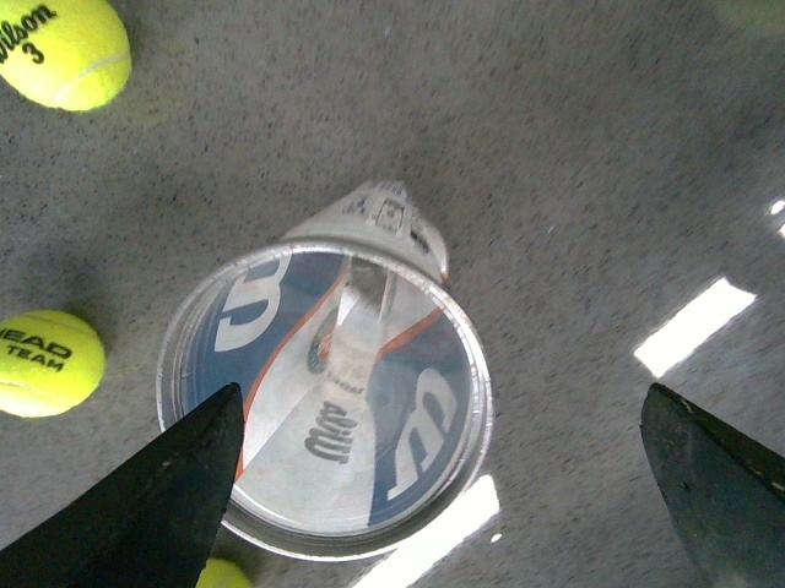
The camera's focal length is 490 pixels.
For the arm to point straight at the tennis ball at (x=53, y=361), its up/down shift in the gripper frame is 107 mm down.
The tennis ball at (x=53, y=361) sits 284 mm from the gripper's fingertips.
